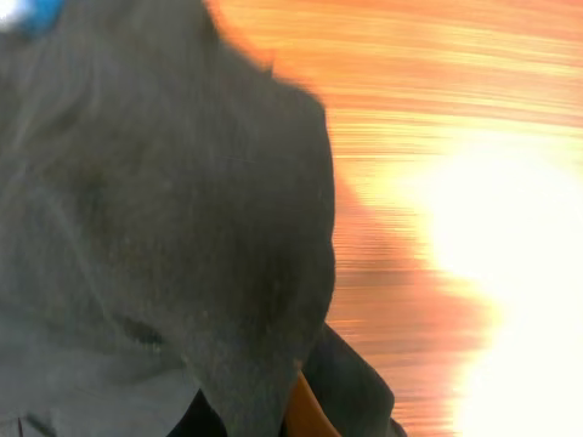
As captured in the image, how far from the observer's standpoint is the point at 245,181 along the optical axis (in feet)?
1.196

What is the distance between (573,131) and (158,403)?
0.489 metres

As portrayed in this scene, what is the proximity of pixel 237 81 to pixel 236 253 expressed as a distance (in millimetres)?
160

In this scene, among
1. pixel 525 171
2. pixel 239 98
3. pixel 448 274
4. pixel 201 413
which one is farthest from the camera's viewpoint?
pixel 525 171

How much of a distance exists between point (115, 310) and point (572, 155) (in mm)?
478

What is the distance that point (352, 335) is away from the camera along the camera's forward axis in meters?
0.367

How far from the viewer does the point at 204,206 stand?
340mm

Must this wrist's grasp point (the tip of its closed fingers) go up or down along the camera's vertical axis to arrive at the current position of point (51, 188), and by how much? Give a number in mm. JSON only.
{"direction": "up", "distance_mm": 57}

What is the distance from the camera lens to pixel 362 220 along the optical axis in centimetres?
37.3

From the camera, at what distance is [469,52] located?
411 millimetres

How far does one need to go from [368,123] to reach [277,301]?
18.7 cm

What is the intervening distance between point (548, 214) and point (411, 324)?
0.192 meters

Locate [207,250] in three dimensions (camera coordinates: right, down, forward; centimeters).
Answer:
(-7.2, 2.8, 33.2)

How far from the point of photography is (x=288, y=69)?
1.181 feet

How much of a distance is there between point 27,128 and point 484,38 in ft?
1.430

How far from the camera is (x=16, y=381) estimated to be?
0.900ft

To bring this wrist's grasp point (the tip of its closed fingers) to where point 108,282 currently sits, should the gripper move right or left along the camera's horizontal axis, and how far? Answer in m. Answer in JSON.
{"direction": "left", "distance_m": 0.131}

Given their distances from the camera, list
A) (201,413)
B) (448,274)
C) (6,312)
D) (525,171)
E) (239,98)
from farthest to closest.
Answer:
1. (525,171)
2. (448,274)
3. (239,98)
4. (6,312)
5. (201,413)

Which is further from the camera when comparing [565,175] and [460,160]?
[565,175]

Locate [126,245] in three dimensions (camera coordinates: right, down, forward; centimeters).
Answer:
(-13.0, 2.2, 30.0)

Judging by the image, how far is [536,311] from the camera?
0.423m

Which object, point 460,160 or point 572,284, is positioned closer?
point 460,160

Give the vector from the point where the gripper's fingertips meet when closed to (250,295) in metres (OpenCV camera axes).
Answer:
(-0.027, 0.034, 0.249)

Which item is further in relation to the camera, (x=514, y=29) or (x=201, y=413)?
(x=514, y=29)

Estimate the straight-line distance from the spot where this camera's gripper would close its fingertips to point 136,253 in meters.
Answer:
0.237

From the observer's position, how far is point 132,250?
30.2cm

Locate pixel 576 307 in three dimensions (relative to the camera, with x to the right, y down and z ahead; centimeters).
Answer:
(29.9, 9.4, 43.6)
